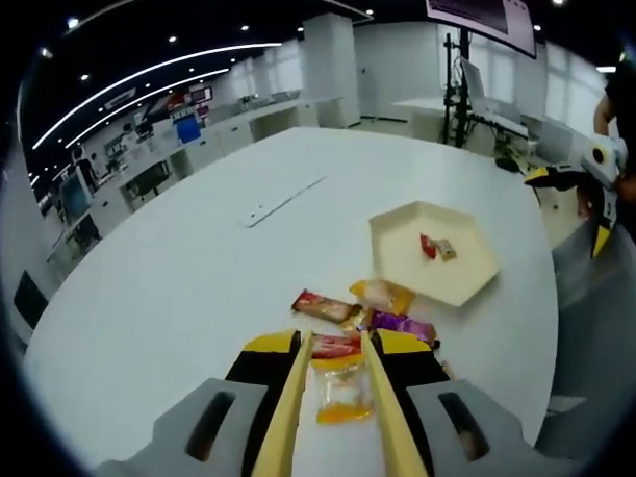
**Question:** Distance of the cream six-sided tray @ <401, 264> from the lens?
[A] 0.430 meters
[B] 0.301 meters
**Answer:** [B]

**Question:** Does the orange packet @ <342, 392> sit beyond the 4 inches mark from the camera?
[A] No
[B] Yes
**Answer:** [B]

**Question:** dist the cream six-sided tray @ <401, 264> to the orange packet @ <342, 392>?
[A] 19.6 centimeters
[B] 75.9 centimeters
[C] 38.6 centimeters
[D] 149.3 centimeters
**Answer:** [A]

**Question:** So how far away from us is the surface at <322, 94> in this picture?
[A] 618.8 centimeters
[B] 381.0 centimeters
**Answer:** [B]

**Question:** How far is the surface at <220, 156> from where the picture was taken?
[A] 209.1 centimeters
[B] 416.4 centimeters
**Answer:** [A]

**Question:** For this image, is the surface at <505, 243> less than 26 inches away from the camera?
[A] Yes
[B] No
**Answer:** [A]

